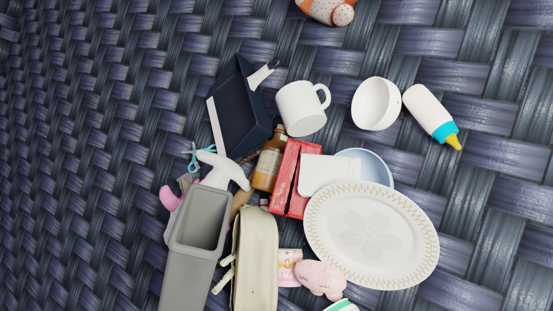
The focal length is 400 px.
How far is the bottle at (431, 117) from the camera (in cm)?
72.4
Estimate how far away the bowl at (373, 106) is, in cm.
78.2
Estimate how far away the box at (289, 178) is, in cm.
81.8
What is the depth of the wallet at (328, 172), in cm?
73.8
